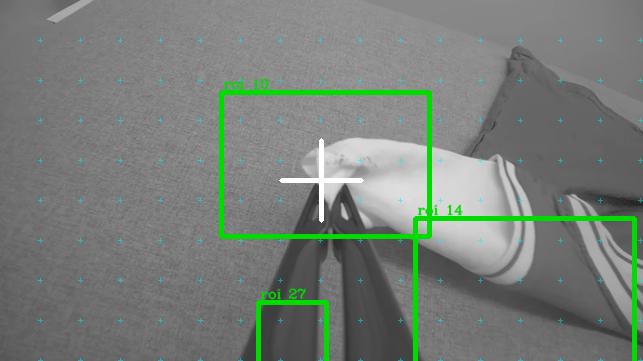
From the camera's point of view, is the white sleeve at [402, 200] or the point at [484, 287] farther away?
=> The point at [484, 287].
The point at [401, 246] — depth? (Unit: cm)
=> 16.1 cm.
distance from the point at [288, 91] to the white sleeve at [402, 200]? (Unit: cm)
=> 14.3 cm.
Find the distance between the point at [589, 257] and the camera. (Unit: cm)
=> 14.5 cm.
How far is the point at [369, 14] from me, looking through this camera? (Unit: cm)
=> 31.6 cm.
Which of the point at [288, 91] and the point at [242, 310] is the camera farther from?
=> The point at [288, 91].
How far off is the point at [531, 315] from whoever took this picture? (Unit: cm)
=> 15.4 cm.
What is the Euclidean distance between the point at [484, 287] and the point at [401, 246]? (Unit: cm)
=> 6.1 cm.
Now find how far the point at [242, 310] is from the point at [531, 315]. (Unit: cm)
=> 18.4 cm.
